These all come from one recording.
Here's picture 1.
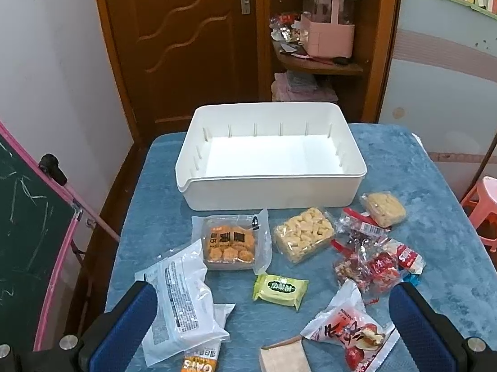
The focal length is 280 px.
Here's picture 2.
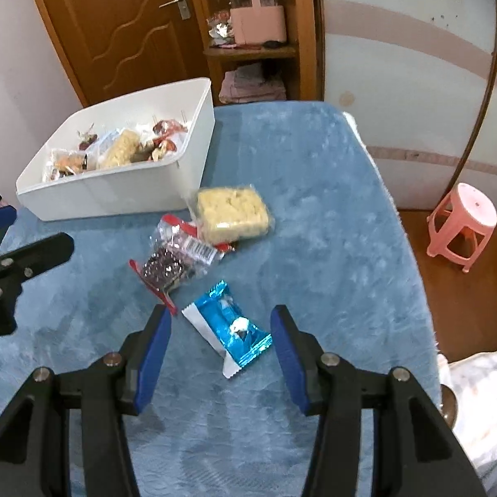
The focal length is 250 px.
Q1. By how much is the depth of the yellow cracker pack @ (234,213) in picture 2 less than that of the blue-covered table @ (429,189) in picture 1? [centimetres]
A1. 27 cm.

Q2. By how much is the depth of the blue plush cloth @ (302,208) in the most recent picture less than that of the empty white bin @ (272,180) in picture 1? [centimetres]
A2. 14 cm.

